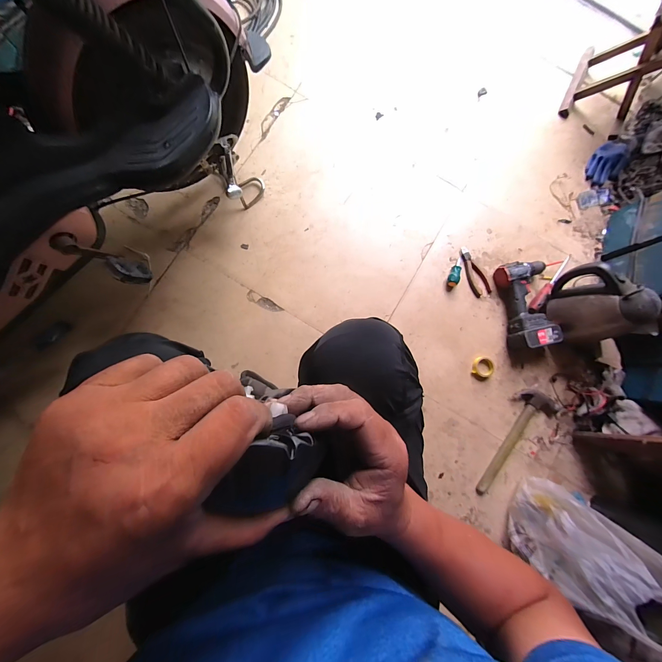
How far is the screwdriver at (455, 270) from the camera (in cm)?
83.4
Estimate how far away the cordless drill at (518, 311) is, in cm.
81.2
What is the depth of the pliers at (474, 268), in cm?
84.6
